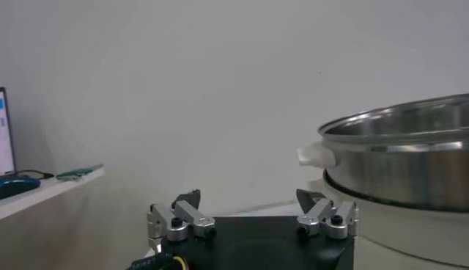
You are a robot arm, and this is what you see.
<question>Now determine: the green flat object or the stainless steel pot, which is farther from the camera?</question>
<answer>the green flat object</answer>
